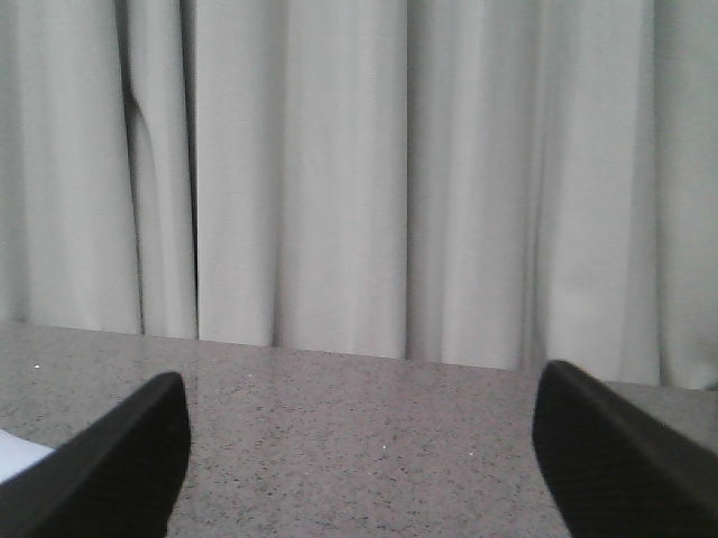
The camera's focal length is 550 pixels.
Query: Need depth of the point at (429, 300) from the camera. Use centimeters. Leave out the unit.
Result: 67.7
Query: does the camera sit more than 30 centimetres from the point at (470, 204)
Answer yes or no.
Result: yes
Query: What is the true 3D distance from the point at (470, 204) to the point at (175, 258)? Use centimeters. Leave out the unit.
Result: 36.8
Query: What distance is the point at (175, 258) from the camera at? Use centimeters. Leave out the unit.
Result: 68.8
Query: Give me the range from the camera to the point at (323, 387). Use centimeters. Leave out the unit.
Result: 58.2
Query: Need depth of the point at (319, 261) from the camera. Use centimeters. Leave out the unit.
Result: 69.1
